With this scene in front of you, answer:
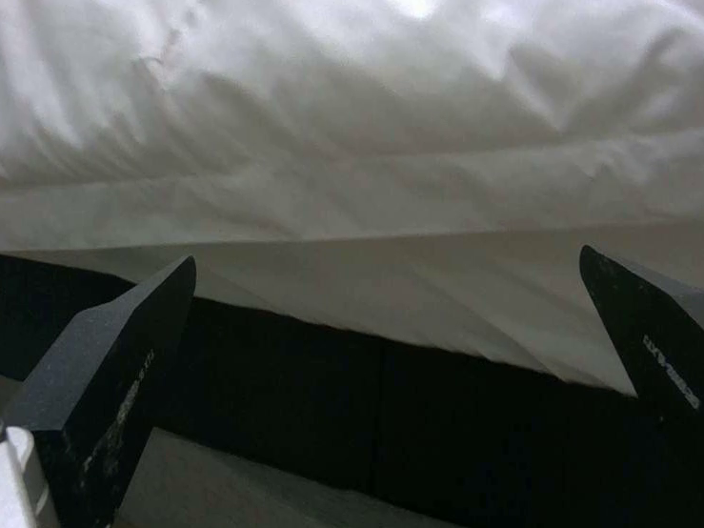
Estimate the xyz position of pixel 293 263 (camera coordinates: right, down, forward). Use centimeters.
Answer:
(-4.8, 0.0, 38.2)

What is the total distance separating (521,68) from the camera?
27.0 cm

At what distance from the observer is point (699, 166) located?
0.812 ft

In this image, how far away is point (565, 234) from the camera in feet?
0.966

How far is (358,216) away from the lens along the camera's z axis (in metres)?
0.329

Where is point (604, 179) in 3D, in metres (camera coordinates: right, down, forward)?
(0.145, -0.036, 0.265)

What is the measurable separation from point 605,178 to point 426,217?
0.356ft

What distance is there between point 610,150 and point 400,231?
0.133 metres

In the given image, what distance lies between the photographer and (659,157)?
253 mm

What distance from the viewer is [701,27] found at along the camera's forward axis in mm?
241

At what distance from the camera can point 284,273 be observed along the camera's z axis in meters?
0.384

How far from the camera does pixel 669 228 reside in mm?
266

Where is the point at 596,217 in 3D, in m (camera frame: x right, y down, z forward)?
(0.145, -0.021, 0.273)

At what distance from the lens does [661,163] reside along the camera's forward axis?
0.253m
